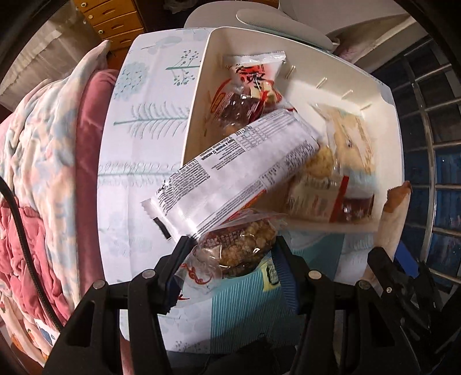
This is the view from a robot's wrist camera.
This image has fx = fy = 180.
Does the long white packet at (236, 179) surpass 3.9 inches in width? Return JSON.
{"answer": false}
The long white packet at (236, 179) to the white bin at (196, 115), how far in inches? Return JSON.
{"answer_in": 3.5}
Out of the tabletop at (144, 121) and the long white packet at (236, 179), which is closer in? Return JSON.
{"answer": "long white packet"}
